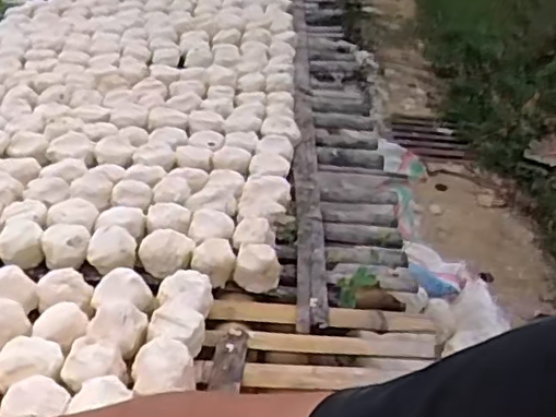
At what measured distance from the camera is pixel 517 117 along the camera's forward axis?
8.594ft

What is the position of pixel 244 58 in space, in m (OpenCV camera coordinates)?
(-0.074, -0.331, 1.496)

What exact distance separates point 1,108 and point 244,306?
66.9 cm

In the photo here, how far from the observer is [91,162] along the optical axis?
1.143 meters

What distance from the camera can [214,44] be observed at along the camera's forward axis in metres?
1.549

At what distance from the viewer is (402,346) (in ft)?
2.886

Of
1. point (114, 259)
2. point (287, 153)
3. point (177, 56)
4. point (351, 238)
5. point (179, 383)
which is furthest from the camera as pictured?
point (177, 56)

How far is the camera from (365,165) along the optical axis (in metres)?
1.282

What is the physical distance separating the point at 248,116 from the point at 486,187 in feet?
4.522

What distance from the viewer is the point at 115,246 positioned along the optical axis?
0.937 metres

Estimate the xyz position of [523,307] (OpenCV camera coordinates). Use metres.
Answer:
(0.713, 0.287, 1.950)

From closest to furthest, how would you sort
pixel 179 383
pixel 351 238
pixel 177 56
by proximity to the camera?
pixel 179 383
pixel 351 238
pixel 177 56

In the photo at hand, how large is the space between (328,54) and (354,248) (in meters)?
0.724

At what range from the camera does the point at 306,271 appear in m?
0.976

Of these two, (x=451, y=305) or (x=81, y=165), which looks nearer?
(x=81, y=165)

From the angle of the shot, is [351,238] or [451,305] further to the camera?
[451,305]

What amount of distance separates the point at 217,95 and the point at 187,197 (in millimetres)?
381

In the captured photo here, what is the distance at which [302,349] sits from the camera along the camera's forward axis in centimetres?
86.0

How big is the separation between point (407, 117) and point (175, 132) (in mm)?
1724

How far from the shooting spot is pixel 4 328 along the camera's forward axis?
2.627 ft

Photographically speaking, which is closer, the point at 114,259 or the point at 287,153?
the point at 114,259

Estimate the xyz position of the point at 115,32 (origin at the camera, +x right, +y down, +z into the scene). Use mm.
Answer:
(-378, -410, 1589)

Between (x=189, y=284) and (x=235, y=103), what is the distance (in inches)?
22.12
